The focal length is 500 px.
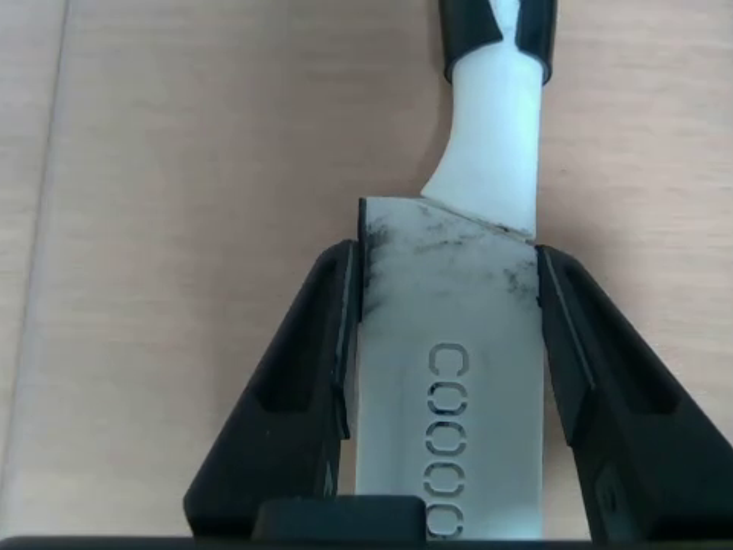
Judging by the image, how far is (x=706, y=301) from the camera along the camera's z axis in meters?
0.140

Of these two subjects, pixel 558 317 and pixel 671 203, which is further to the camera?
pixel 671 203

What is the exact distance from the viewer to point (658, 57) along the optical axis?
0.503 feet

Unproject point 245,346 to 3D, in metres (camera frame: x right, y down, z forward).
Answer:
(-0.034, 0.020, 0.145)

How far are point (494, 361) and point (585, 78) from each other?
10.1 centimetres

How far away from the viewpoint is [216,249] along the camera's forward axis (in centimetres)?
15.2

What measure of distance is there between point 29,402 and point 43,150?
0.075 meters

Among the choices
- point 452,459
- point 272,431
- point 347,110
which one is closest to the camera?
point 272,431

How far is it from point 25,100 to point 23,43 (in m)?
0.020

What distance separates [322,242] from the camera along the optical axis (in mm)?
150

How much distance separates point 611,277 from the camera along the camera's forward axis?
0.143m

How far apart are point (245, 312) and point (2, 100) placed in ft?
0.340

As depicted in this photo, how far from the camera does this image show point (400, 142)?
0.156 meters

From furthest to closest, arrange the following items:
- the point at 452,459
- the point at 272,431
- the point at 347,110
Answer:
the point at 347,110 > the point at 452,459 > the point at 272,431

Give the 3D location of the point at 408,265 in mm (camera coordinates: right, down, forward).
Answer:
(10, -2, 120)

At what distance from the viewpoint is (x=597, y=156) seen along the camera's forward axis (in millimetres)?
150

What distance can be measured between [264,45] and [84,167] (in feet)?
0.222

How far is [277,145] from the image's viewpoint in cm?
15.8

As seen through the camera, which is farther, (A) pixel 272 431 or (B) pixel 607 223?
(B) pixel 607 223

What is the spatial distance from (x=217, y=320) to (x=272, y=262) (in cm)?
2.3

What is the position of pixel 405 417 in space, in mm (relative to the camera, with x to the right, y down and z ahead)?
(9, 33, 115)

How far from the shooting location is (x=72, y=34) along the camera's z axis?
0.556 feet
